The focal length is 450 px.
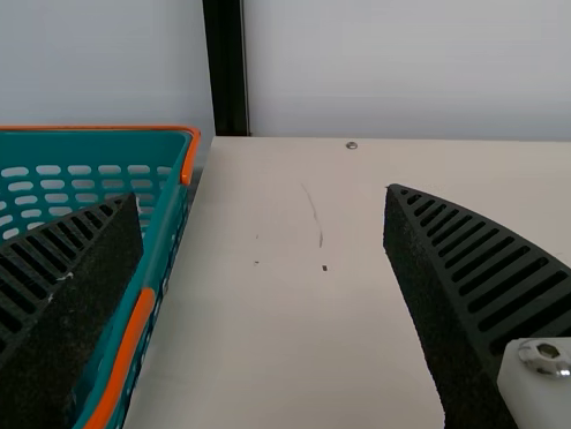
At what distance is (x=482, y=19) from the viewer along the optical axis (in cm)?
50.6

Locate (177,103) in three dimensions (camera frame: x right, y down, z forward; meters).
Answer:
(-0.141, -0.145, 0.582)

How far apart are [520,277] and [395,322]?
283 millimetres

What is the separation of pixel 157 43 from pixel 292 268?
326mm

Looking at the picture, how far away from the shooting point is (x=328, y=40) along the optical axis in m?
0.525

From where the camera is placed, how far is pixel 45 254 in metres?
0.101

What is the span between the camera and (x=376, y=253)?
0.415 m

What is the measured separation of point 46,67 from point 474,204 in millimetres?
533

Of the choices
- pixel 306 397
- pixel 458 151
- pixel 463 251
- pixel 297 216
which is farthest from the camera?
pixel 458 151

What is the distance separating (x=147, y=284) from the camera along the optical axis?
1.008 ft

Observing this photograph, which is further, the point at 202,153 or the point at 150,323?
the point at 202,153

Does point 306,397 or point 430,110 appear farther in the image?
point 430,110

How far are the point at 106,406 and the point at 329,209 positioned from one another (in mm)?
281

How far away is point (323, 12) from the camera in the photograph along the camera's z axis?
1.655 ft

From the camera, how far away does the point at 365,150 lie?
21.27 inches

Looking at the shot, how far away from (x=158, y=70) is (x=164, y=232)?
28.2 centimetres

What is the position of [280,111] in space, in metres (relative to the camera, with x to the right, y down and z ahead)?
(-0.006, -0.135, 0.584)

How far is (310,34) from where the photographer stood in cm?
52.1

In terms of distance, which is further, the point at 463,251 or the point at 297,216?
the point at 297,216

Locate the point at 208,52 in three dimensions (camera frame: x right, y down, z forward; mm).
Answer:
(-88, -185, 508)

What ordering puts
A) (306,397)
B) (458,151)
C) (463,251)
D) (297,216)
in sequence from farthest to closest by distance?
1. (458,151)
2. (297,216)
3. (306,397)
4. (463,251)

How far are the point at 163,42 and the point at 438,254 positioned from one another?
516 mm

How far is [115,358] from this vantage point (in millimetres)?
253
